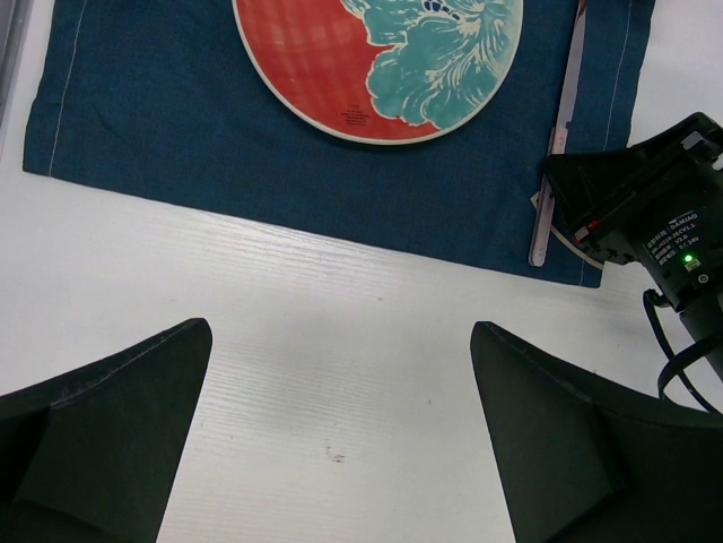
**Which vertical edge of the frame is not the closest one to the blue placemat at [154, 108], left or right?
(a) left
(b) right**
b

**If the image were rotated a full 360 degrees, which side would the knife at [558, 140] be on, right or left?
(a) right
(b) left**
a

